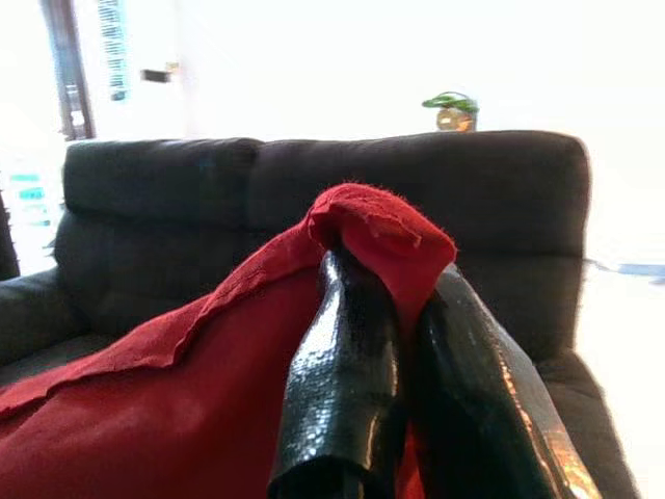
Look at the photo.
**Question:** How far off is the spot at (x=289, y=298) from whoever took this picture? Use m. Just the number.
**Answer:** 0.099

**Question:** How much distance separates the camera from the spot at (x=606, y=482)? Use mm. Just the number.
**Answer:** 453

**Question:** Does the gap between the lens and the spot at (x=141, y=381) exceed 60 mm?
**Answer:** yes

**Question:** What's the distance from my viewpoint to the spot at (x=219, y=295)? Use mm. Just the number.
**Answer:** 106

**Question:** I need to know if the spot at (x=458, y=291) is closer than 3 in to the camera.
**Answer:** yes

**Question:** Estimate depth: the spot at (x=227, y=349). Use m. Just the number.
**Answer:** 0.099

